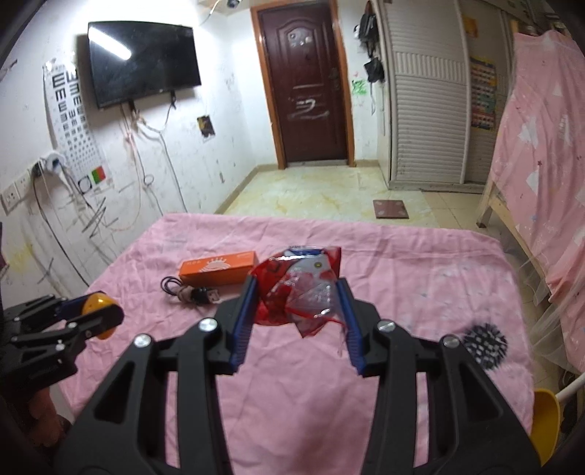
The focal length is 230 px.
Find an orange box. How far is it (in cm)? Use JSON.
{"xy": [226, 269], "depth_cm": 22.9}
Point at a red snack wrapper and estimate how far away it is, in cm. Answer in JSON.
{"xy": [297, 279], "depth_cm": 11.3}
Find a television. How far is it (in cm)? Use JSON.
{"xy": [139, 71], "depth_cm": 79.3}
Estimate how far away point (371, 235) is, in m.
0.261
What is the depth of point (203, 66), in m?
1.447
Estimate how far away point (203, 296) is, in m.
0.216
